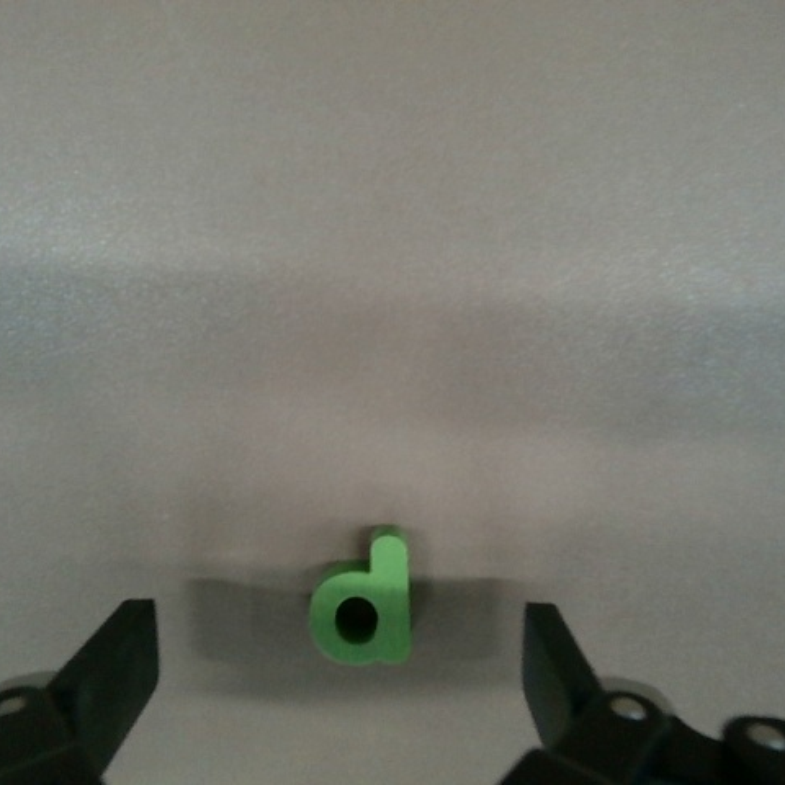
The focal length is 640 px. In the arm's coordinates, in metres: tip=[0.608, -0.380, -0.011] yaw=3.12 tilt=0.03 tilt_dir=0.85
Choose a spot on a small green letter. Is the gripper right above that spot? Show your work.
Small green letter: at (362, 604)
Spot straight below the gripper: (339, 639)
Error right in the image ~ 0.006 m
Error up in the image ~ 0.012 m
Image right, in the arm's axes = (cos(yaw), sin(yaw)) = (cos(3.12), sin(3.12)) = (-1.000, 0.022)
Image up, in the arm's axes = (-sin(yaw), cos(yaw)) = (-0.022, -1.000)
Move = error right * image right + error up * image up = 0.006 * (-1.000, 0.022) + 0.012 * (-0.022, -1.000) = (-0.006, -0.012) m
Goal = tip + move = (0.608, -0.380) + (-0.006, -0.012) = (0.602, -0.392) m
Length of the move = sqrt((-0.006)**2 + (-0.012)**2) = 0.013 m
Lined up (within 0.02 m)? 0.013 < 0.02, so yes
